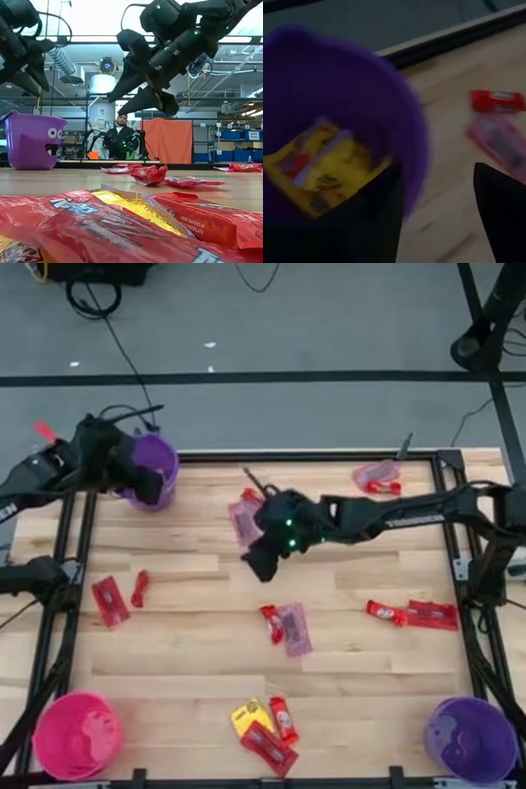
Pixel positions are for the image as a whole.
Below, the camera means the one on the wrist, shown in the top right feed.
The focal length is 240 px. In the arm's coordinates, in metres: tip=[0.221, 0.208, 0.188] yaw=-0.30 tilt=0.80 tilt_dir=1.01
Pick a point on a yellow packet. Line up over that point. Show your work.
Yellow packet: pixel (321, 167)
Spot straight below the gripper: (414, 195)
Gap right in the image ~ -0.073 m
Gap up in the image ~ 0.032 m
Image right, in the arm's axes = (cos(yaw), sin(yaw)) = (cos(-0.30), sin(-0.30)) = (0.955, -0.296)
Image up, in the arm's axes = (-sin(yaw), cos(yaw)) = (0.296, 0.955)
Move = gap right * image right + gap up * image up = -0.073 * (0.955, -0.296) + 0.032 * (0.296, 0.955) = (-0.060, 0.052) m
New position = tip + move = (0.221, 0.208) + (-0.060, 0.052) = (0.161, 0.260) m
Length of the move = sqrt((-0.060)**2 + 0.052**2) = 0.079 m
Lined up to begin with (within 0.02 m)? 0.079 >= 0.02, so no
